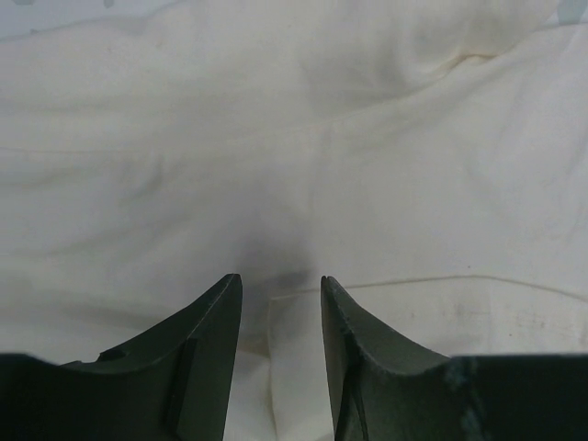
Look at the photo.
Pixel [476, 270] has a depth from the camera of 7.2 in.
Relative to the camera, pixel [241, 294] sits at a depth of 5.6 in.
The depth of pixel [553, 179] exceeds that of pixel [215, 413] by 3.4 in.
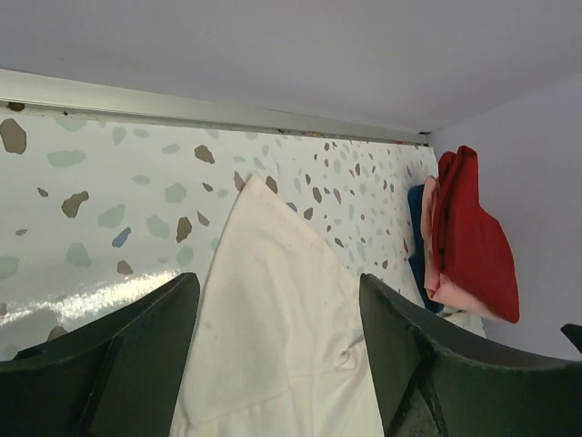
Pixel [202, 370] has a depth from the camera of 9.8 in.
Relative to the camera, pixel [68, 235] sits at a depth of 8.1 in.
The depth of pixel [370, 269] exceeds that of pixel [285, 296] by 4.8 in.
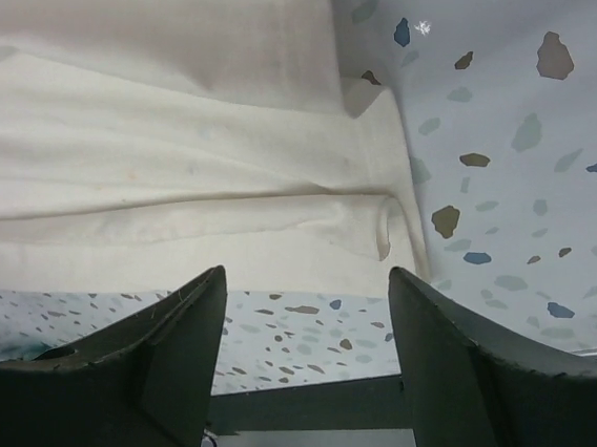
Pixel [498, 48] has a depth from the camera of 6.3 in.
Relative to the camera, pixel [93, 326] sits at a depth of 20.2 in.
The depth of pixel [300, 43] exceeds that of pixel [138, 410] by 4.2 in.
